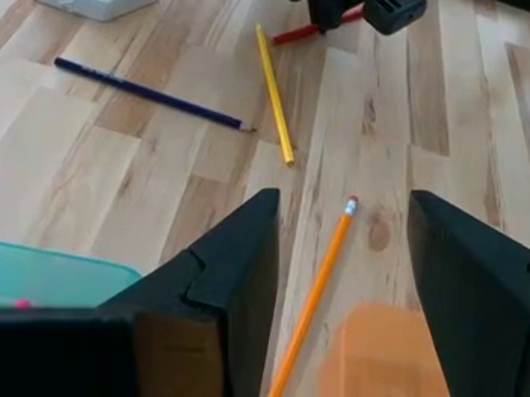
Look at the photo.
Compute the lateral displacement of the dark pencil at <121, 85> from the center of the fingertips. (in cm) Roughly is fine. Tell me briefly. -> About 17 centimetres to the left, I think.
Is the dark pencil at <121, 85> still farther away than 10 centimetres along the line the tool tip is pointing? -> yes
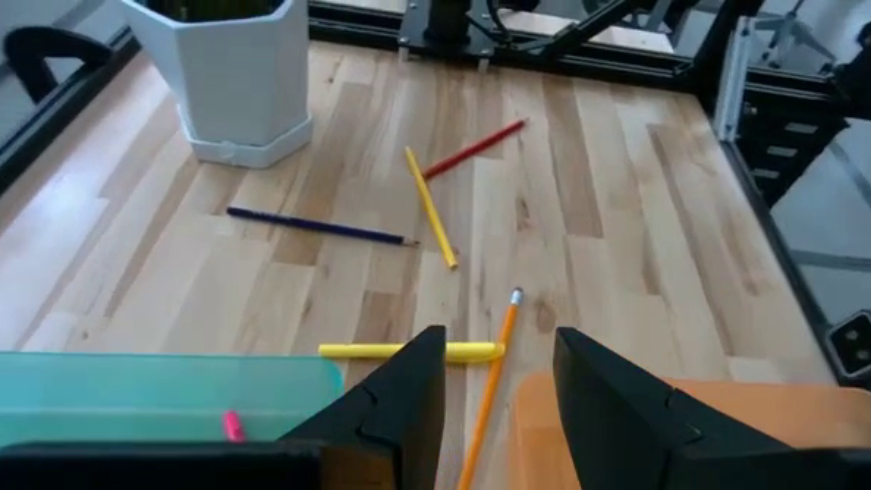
Compute the lateral displacement of the dark pencil at <235, 211> from the center of the fingertips. (in cm) Roughly is fine. Tell me briefly. -> About 22 centimetres to the left, I think.
Is the dark pencil at <235, 211> still farther away than 20 centimetres along the line the tool tip is pointing? -> yes
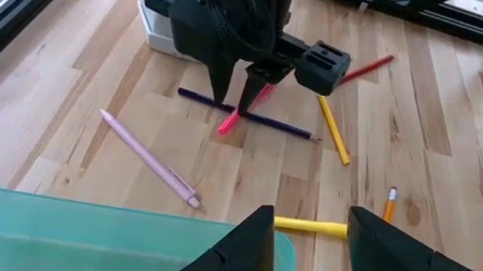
Compute the lateral displacement of the dark pencil at <267, 122> from the center of the fingertips. (in cm) Roughly is fine. Tell me briefly. -> About 3 centimetres to the left, I think.
Is the dark pencil at <267, 122> still farther away than 20 centimetres along the line the tool tip is pointing? -> yes
